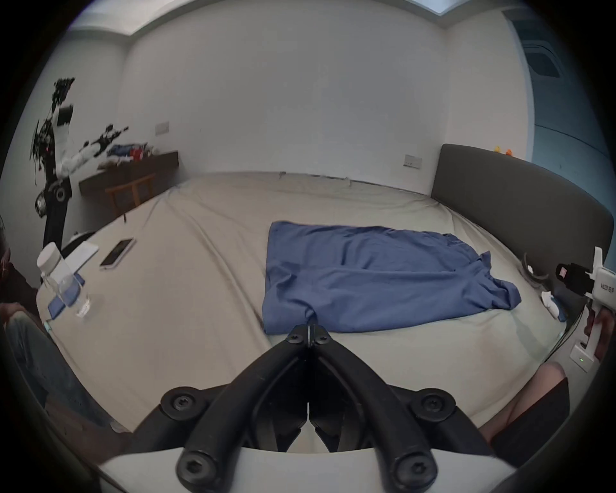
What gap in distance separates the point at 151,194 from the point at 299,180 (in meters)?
1.268

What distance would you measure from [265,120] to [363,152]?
2.534 ft

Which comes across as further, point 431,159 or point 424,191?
point 424,191

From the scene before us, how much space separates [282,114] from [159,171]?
40.63 inches

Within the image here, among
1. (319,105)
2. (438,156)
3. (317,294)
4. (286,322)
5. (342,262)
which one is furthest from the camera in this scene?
(438,156)

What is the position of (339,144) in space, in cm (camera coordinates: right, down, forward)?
(23.7, -77.1, 121.7)

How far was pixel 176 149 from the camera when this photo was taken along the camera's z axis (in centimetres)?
116.5

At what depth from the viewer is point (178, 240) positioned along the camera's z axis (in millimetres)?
422

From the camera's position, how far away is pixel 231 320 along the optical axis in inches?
9.90

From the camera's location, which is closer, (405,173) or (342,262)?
(342,262)

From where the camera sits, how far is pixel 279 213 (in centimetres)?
62.3

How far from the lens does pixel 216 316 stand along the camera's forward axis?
253 mm

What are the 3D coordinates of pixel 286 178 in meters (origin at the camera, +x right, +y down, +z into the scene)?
(-0.141, -0.458, 1.149)

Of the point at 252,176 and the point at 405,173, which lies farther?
the point at 405,173

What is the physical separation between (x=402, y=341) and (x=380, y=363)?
5.8 centimetres

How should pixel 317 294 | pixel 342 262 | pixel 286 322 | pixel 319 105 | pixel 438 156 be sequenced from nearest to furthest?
1. pixel 286 322
2. pixel 317 294
3. pixel 342 262
4. pixel 319 105
5. pixel 438 156

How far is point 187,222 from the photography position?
516mm

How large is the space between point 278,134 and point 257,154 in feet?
0.726

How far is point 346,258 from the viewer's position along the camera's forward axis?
419 mm

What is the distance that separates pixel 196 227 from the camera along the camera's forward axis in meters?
0.493

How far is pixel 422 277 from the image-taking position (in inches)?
14.69

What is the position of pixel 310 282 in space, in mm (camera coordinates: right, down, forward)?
(5, 64, 331)

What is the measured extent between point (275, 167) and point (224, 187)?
549mm
